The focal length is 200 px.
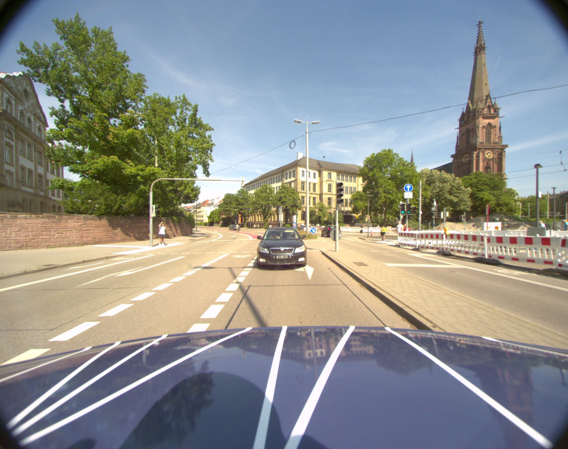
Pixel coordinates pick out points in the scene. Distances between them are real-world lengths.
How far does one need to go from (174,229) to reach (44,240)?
11678 mm

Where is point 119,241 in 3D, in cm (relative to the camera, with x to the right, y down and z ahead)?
(-1435, 130, 1724)

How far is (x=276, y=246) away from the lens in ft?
22.3

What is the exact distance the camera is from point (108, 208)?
15975 millimetres

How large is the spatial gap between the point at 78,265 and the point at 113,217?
389 inches

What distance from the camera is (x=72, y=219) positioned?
14.3 m

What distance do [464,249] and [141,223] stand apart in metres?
26.9

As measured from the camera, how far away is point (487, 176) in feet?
205

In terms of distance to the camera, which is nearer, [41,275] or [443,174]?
[41,275]

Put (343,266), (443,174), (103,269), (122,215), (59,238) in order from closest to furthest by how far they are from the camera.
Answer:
(343,266), (103,269), (59,238), (122,215), (443,174)

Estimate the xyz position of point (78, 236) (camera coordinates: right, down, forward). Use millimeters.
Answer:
(-15123, 742, 14594)

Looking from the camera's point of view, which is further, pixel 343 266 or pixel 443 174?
pixel 443 174

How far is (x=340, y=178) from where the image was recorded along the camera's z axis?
67.4 m

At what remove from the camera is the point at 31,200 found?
101 ft

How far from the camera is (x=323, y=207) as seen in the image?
57150 mm

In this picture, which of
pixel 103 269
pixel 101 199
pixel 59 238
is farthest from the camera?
pixel 101 199

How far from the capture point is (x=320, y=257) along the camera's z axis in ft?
32.5

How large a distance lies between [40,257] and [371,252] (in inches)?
716

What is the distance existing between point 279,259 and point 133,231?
59.7 ft

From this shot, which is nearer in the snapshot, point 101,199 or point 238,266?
point 238,266

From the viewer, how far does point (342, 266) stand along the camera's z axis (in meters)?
7.02

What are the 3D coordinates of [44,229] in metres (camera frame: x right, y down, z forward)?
(-15.74, 0.19, 13.03)

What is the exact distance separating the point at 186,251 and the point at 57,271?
6.13 metres
